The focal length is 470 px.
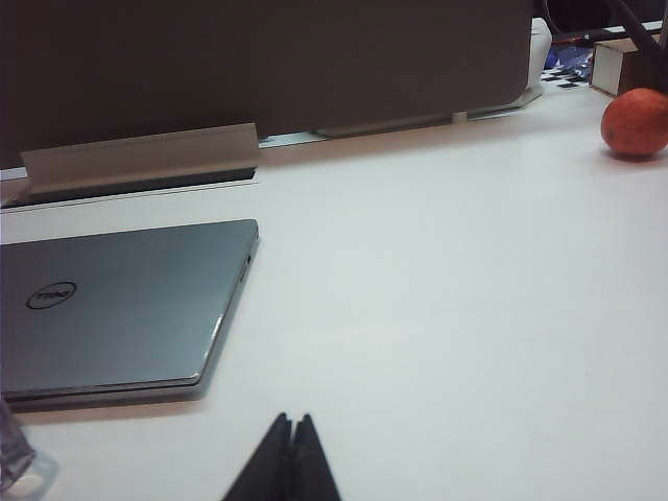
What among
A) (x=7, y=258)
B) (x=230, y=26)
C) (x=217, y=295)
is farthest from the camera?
(x=230, y=26)

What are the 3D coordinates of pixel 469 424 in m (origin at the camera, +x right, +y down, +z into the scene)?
(0.073, 0.099, 0.269)

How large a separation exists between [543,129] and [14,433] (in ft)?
2.267

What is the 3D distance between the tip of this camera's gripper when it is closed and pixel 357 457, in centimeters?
18.2

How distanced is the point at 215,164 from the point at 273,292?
1.274 ft

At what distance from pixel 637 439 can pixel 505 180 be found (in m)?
0.353

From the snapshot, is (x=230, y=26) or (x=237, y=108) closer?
(x=230, y=26)

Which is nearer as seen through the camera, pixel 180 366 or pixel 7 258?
pixel 180 366

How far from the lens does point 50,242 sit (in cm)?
50.4

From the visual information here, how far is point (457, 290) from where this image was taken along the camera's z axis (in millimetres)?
379

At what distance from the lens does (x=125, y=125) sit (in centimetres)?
73.2

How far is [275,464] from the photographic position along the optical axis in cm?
8.2

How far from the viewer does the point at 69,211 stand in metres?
0.637

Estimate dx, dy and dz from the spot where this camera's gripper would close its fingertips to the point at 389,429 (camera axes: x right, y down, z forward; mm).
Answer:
(37, 66, 177)

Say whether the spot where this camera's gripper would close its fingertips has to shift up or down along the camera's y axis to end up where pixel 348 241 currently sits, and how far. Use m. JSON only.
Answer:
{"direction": "up", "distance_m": 0.045}

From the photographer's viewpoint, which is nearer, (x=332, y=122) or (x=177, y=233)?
(x=177, y=233)

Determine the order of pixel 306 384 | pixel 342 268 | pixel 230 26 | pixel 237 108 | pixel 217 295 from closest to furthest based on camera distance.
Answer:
pixel 306 384
pixel 217 295
pixel 342 268
pixel 230 26
pixel 237 108

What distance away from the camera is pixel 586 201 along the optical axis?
47.9 centimetres

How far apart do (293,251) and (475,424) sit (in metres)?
0.253

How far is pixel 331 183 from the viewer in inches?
24.05

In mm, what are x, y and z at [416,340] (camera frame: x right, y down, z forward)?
(54, 65, 334)

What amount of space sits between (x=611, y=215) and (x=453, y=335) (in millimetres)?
231

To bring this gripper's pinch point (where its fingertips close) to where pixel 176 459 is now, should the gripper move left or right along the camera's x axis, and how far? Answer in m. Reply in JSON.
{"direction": "left", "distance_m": 0.084}

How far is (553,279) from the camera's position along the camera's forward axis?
377 mm

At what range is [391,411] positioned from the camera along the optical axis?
0.929ft

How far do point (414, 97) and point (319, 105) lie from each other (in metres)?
0.145

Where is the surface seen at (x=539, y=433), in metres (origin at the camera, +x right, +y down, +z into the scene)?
(0.108, 0.100, 0.259)
